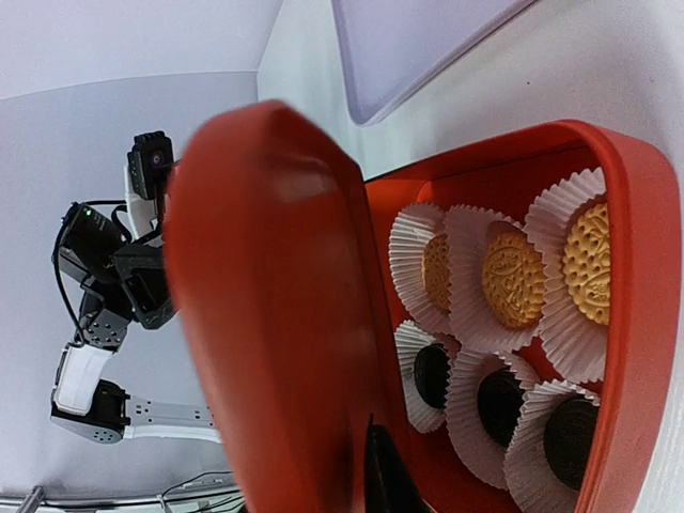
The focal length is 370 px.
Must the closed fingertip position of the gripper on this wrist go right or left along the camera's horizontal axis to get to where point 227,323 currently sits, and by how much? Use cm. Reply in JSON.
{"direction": "left", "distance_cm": 1.7}

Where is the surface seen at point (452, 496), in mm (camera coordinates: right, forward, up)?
(68, 174, -138)

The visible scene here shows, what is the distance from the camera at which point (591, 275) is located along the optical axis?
12.1 cm

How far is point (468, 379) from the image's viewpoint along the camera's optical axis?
7.71 inches

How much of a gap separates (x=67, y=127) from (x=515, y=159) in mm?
959

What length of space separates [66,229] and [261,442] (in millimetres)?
333

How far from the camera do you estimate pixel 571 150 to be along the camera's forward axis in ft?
0.436

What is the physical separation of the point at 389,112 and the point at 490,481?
26.7 cm

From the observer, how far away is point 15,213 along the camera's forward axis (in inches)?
25.52

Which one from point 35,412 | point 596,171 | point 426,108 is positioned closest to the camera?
point 596,171

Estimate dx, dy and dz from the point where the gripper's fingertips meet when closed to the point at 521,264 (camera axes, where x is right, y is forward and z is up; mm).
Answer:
(87, 62, 49)

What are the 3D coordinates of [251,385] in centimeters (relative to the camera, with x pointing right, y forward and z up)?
(-1.4, 6.0, -2.2)

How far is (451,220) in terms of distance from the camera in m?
0.187

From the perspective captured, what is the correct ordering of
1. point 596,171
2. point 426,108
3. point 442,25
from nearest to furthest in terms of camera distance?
point 596,171, point 442,25, point 426,108

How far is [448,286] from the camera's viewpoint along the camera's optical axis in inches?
8.37

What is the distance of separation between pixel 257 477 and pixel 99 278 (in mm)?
333

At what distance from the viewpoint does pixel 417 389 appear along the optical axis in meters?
0.256

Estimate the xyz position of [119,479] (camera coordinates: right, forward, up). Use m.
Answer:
(-0.541, 0.698, -0.559)

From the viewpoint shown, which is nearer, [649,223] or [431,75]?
[649,223]

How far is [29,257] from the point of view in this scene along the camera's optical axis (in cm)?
66.1

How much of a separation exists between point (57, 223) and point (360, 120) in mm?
774

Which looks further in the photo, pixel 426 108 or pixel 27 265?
pixel 27 265

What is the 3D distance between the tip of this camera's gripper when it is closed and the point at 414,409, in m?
0.181

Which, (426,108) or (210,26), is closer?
(426,108)

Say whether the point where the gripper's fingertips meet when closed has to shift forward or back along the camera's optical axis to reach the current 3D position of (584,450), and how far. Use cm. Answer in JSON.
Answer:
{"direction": "forward", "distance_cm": 2.7}

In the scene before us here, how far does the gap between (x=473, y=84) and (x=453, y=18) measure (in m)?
0.047

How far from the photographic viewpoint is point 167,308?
0.249 m
